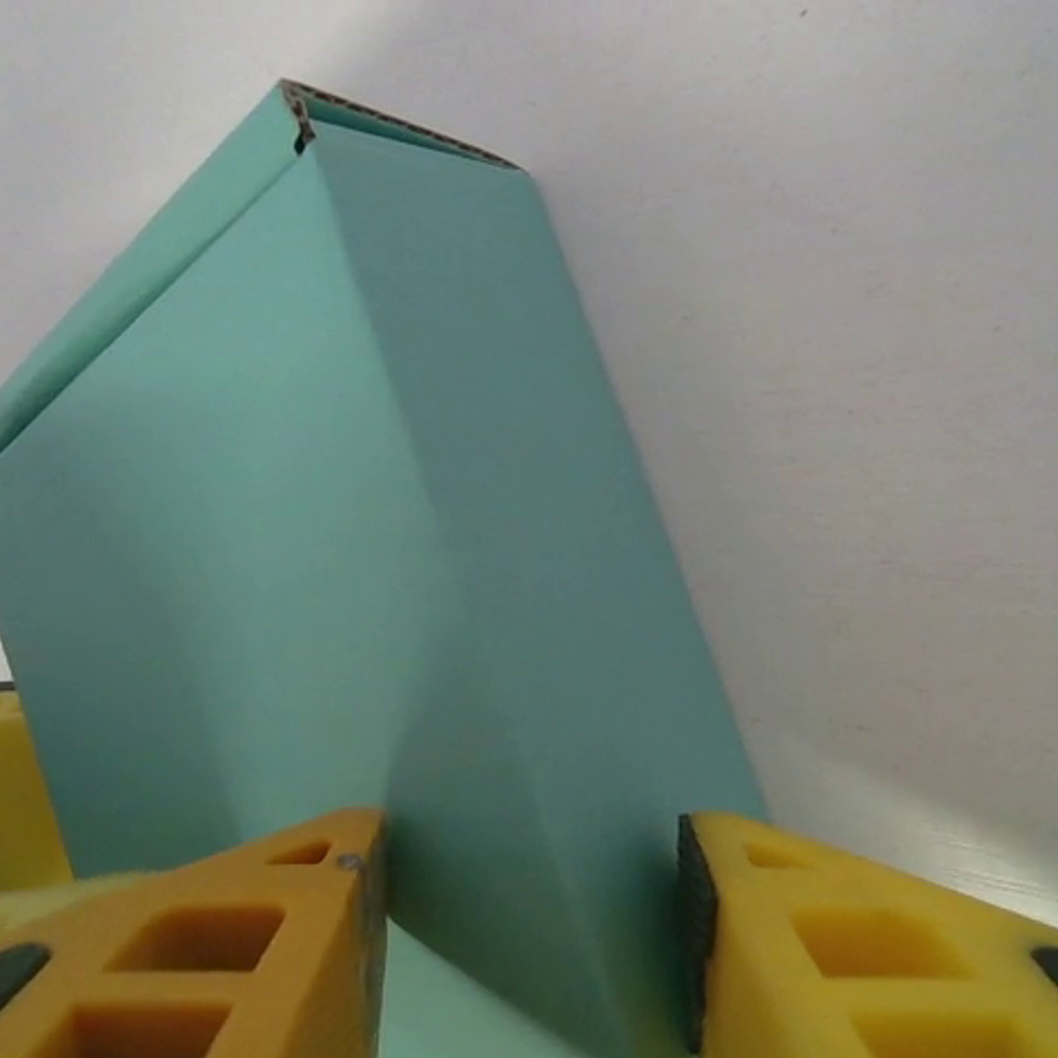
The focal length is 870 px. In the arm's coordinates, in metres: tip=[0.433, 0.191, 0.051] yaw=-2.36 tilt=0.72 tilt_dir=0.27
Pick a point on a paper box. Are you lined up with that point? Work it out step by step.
Paper box: at (332, 513)
Spot straight below the gripper: (544, 864)
Offset right in the picture ~ -0.021 m
Offset up in the picture ~ 0.037 m
Picture right, in the arm's axes = (cos(yaw), sin(yaw)) = (cos(-2.36), sin(-2.36)) = (-0.710, -0.704)
Picture up, in the arm's axes = (-sin(yaw), cos(yaw)) = (0.704, -0.710)
Move = offset right * picture right + offset up * picture up = -0.021 * (-0.710, -0.704) + 0.037 * (0.704, -0.710) = (0.041, -0.011) m
Target = tip + move = (0.433, 0.191) + (0.041, -0.011) = (0.474, 0.180) m
Length of the move = sqrt(0.041**2 + (-0.011)**2) = 0.042 m
Lined up (within 0.02 m)? 0.042 >= 0.02, so no
